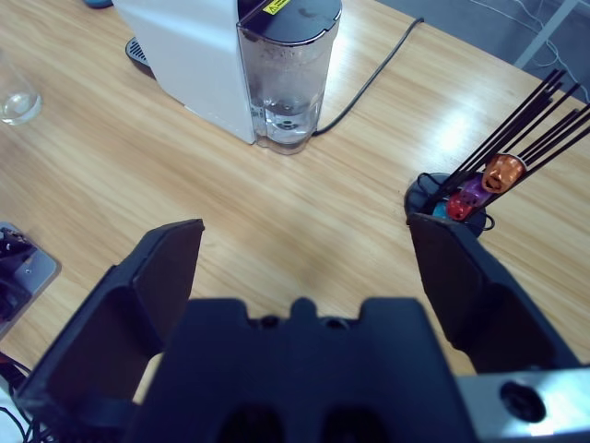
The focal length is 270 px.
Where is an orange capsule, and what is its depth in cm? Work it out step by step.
Position in the image: (504, 168)
Endpoints: (489, 162), (512, 183)
Apparent size = √((512 - 489)² + (183 - 162)²) = 31 px
Physical size ≈ 2.8 cm
Distance from the camera = focal length · physical size / apparent size = 270 · 2.8 / 31 = 24.4 cm
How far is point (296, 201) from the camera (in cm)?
37.9
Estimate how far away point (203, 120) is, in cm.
41.5
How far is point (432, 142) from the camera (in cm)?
42.7
